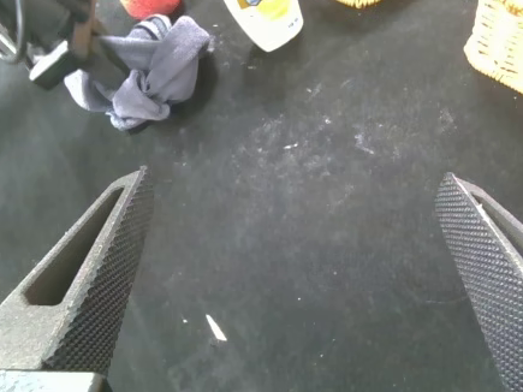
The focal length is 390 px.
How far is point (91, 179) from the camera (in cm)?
36.9
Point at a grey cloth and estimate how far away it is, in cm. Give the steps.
Pixel: (162, 48)
Endpoints: (107, 113), (184, 15)
Apparent size = √((184 − 107)² + (113 − 15)²) = 125 px
True size ≈ 11.5 cm
Depth = focal length × true size / apparent size = 390 × 11.5 / 125 = 35.9 cm
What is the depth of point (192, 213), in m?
0.317
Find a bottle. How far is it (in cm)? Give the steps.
Pixel: (263, 6)
Endpoints: (235, 17), (302, 17)
Apparent size = 302 − 235 = 67 px
True size ≈ 6.2 cm
Depth = focal length × true size / apparent size = 390 × 6.2 / 67 = 36.1 cm
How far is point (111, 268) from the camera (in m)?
0.104
